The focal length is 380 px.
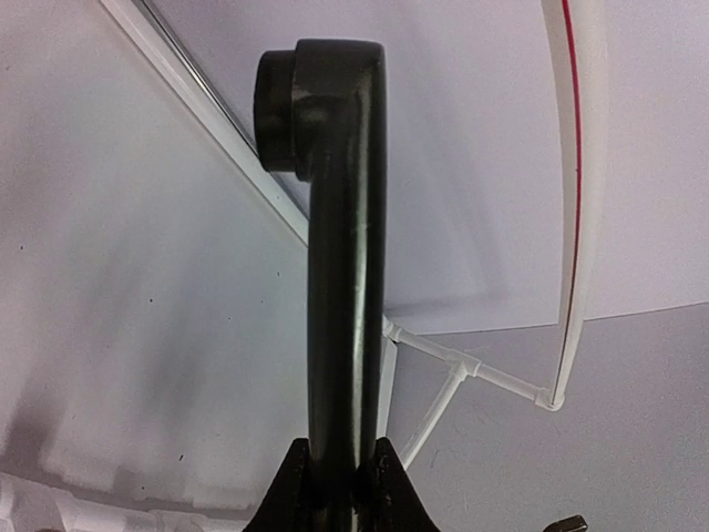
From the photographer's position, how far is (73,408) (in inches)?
9.11

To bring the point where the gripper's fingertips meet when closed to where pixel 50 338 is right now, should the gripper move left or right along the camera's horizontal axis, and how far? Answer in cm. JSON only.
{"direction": "left", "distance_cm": 22.8}

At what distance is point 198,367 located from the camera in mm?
363

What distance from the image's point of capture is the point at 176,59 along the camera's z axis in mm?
344

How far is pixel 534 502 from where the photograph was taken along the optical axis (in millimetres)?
570

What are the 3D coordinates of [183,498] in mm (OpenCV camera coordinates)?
(-163, 241, 305)

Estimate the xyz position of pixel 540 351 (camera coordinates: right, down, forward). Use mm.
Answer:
(446, 212, 767)

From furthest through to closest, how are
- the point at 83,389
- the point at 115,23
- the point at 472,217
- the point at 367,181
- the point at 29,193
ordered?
1. the point at 472,217
2. the point at 115,23
3. the point at 83,389
4. the point at 29,193
5. the point at 367,181

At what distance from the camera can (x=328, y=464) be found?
0.216 feet

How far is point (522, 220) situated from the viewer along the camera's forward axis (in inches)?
21.69

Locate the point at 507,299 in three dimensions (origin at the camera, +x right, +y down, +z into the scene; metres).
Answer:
(0.341, 0.085, 0.736)

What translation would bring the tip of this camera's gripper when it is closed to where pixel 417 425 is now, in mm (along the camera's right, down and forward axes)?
(159, 313, 674)

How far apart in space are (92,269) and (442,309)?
2.282 feet

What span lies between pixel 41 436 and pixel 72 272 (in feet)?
0.44

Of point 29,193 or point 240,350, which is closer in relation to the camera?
point 29,193

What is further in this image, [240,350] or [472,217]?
[472,217]

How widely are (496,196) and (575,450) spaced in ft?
1.76

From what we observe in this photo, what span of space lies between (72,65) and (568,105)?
0.38 metres

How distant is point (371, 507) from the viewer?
61mm

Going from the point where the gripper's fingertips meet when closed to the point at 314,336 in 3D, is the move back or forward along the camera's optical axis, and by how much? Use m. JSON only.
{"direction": "back", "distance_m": 0.030}

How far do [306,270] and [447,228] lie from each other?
0.778 feet

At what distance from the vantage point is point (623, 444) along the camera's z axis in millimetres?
547

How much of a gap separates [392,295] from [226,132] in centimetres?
50.0

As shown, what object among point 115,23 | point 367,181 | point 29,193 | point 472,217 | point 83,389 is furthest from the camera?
point 472,217

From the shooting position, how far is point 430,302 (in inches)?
31.14

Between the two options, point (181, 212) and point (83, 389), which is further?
point (181, 212)

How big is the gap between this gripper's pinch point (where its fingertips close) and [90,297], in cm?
27.3
